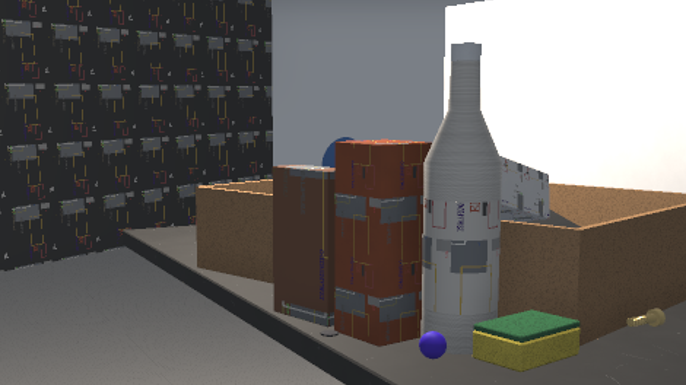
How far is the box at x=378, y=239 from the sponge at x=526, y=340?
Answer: about 17.2 centimetres
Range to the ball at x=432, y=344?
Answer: about 83.0 centimetres
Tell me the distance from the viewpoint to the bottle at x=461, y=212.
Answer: about 84.3 centimetres
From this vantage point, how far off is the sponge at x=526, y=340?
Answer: about 80.2 centimetres
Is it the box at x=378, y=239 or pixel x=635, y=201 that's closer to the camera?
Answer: the box at x=378, y=239
